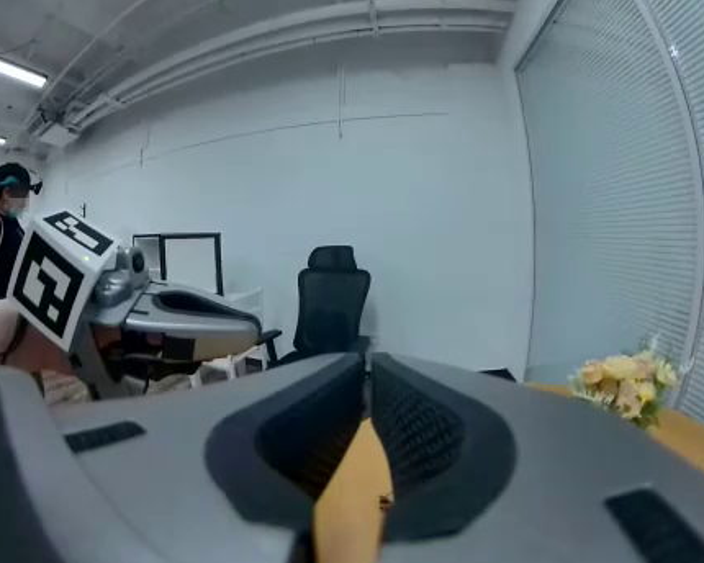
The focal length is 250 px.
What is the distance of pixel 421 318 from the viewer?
1.859 m

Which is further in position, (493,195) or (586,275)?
(493,195)

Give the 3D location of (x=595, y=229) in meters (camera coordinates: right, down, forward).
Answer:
(1.072, -0.175, 0.795)

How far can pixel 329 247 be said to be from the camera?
5.565 ft

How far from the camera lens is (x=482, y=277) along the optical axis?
1690mm

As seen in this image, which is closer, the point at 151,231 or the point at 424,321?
the point at 424,321

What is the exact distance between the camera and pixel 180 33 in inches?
61.48

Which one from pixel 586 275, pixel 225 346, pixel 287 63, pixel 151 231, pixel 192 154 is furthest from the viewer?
pixel 151 231

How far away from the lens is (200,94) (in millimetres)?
1934

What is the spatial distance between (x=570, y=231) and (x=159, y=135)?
380.5 cm

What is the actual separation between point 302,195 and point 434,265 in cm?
117.2

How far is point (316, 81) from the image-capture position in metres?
1.686

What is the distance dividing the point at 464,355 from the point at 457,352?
0.198 feet

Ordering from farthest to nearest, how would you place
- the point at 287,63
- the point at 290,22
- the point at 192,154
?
the point at 192,154 > the point at 287,63 > the point at 290,22

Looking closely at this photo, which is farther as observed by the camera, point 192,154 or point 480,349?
point 192,154

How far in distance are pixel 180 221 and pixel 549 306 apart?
3122mm

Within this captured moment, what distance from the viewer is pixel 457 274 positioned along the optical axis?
173.3 centimetres

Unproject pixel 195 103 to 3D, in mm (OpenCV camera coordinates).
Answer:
(-1719, -1796, 1963)

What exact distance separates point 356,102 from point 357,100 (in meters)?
0.020

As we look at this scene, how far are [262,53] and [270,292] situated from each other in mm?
1999

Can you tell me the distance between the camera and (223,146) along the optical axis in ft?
6.428

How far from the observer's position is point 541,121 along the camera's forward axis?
1.029 metres

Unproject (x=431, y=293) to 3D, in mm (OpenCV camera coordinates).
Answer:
(588, 102, 1805)
